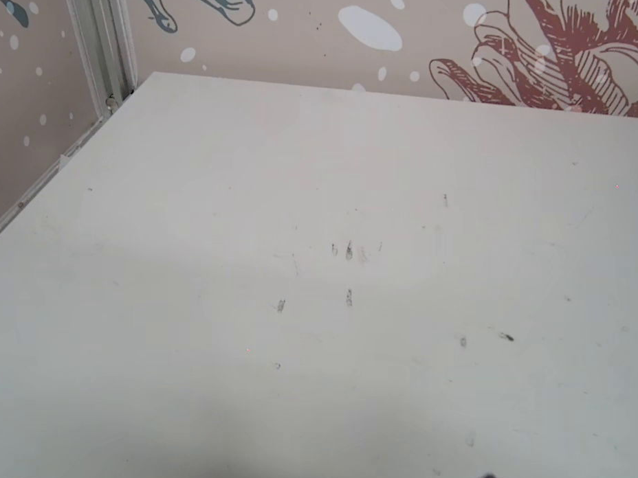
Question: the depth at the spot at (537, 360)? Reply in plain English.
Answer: I'd say 25.5 centimeters.

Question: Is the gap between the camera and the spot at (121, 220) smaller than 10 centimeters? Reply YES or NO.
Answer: NO

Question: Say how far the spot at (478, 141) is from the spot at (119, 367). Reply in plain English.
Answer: Estimated: 32.3 centimeters.

